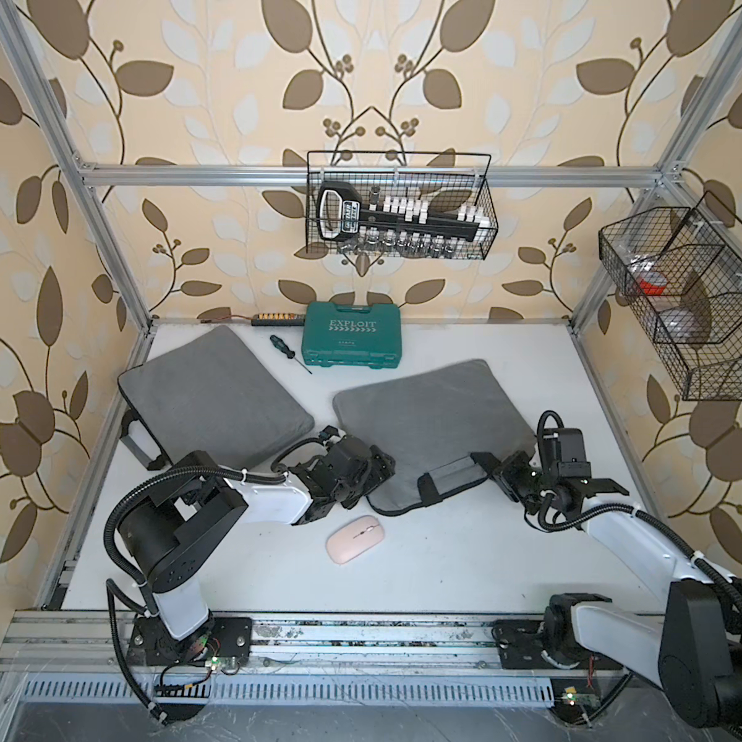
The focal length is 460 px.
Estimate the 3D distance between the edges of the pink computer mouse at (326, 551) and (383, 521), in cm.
12.2
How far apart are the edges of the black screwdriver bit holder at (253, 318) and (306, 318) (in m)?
0.14
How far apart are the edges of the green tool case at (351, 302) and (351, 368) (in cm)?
20.7
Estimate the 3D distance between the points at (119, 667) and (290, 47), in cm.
107.1
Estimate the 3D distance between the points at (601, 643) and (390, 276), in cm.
84.5
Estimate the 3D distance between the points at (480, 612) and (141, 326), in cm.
106.2
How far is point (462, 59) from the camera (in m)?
0.79
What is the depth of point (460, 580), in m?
0.82
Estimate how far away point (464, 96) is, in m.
0.84
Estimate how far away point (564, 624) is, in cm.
66.9
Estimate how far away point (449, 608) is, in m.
0.79
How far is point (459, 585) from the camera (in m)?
0.82
